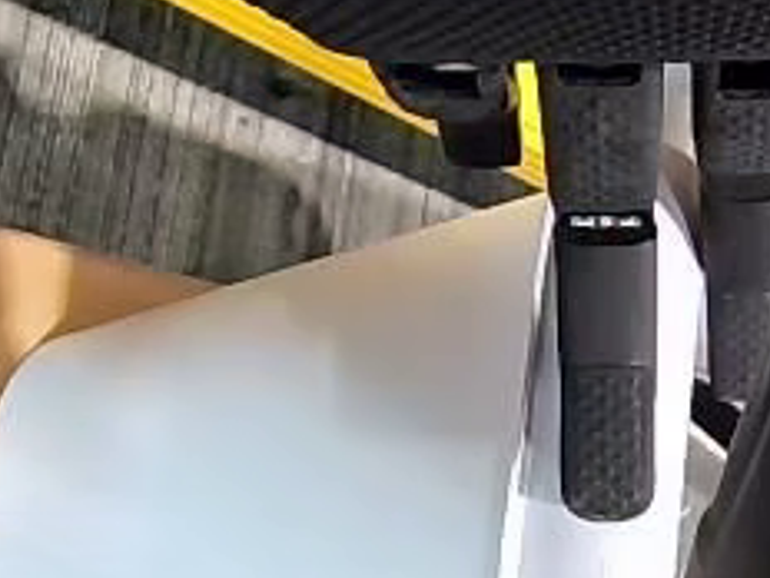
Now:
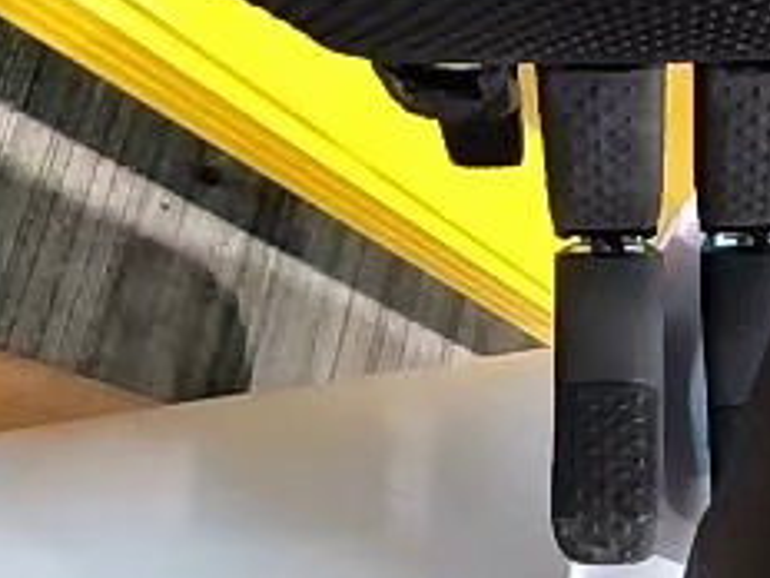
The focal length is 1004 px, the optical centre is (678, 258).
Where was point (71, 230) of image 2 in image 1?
[161, 150]
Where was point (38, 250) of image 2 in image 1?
[135, 171]
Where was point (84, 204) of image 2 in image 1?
[170, 124]
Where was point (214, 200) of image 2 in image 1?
[287, 111]
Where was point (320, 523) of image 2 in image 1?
[364, 367]
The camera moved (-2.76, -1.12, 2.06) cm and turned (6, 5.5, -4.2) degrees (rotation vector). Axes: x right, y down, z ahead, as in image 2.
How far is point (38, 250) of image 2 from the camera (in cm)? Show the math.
Match in image 1: (135, 171)
Lens distortion: small
Corrected for the turn = (135, 171) rotated by (-6, -5.5, 4.2) degrees = (11, 229)
Shift in x = 11 − 38 = -27 px
Pixels from centre = 11 − 678 = -667 px
Depth = (focal length × move right − pixels from centre × move ahead) / shift = (1004 × (-2.76) − (-667) × 2.06) / (-27) = (-2771.04 − (-1374.02)) / (-27) = -1397.02 / (-27) = 51.7 cm
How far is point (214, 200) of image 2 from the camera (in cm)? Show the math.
Match in image 1: (287, 111)
Lens distortion: small
Corrected for the turn = (287, 111) rotated by (-6, -5.5, 4.2) degrees = (185, 181)
Shift in x = 185 − 214 = -29 px
Pixels from centre = 185 − 678 = -493 px
Depth = (focal length × move right − pixels from centre × move ahead) / shift = (1004 × (-2.76) − (-493) × 2.06) / (-29) = (-2771.04 − (-1015.58)) / (-29) = -1755.46 / (-29) = 60.5 cm
